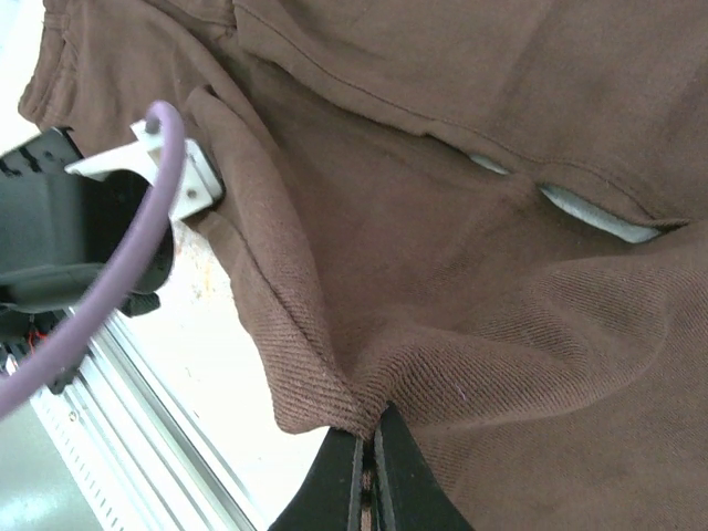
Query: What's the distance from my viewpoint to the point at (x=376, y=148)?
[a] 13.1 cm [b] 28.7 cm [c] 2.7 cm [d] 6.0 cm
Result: [b] 28.7 cm
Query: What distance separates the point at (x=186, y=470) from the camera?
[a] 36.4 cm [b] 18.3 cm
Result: [a] 36.4 cm
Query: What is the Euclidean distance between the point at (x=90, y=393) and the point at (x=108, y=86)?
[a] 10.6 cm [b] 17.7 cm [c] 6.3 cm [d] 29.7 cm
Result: [d] 29.7 cm
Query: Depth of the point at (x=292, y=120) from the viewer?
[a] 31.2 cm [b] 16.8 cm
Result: [a] 31.2 cm
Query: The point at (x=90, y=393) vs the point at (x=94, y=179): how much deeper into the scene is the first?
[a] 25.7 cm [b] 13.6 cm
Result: [a] 25.7 cm
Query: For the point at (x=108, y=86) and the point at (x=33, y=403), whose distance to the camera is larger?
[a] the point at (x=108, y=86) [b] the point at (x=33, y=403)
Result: [b] the point at (x=33, y=403)
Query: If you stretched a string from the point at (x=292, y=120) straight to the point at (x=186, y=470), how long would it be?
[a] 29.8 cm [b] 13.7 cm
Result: [a] 29.8 cm
